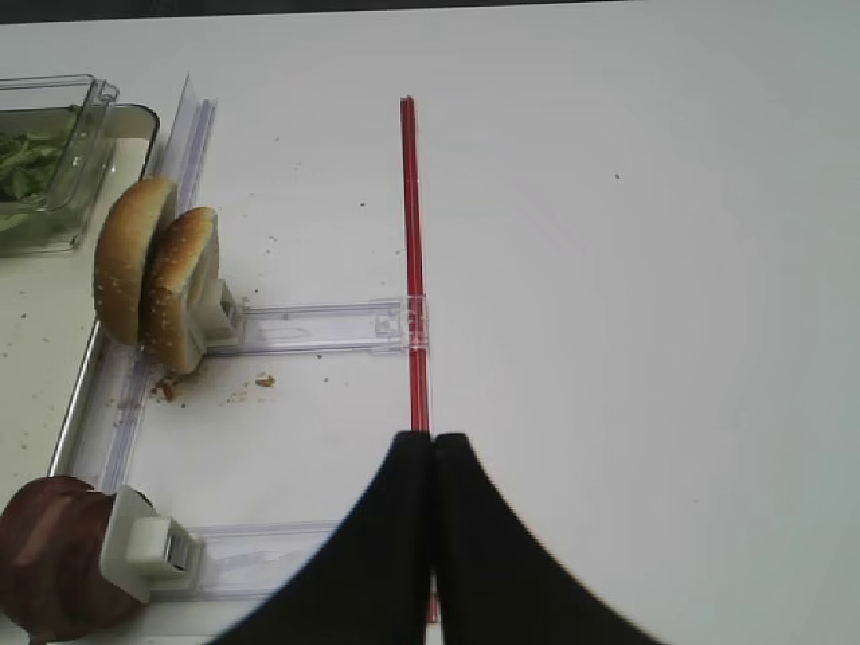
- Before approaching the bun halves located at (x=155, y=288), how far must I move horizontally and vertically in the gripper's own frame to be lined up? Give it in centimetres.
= 13.1 left, then 4.1 down
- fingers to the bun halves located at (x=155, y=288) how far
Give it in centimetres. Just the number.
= 23.5
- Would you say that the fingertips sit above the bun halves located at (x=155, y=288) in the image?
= no
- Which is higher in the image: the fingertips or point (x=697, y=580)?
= the fingertips
